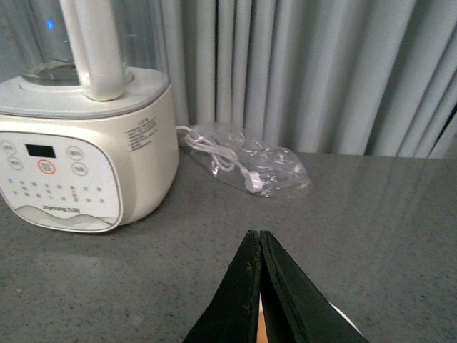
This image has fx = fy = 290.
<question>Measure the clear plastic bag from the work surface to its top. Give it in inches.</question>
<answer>about 2.1 in</answer>
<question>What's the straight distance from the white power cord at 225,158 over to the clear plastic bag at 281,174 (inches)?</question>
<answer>about 4.3 in</answer>
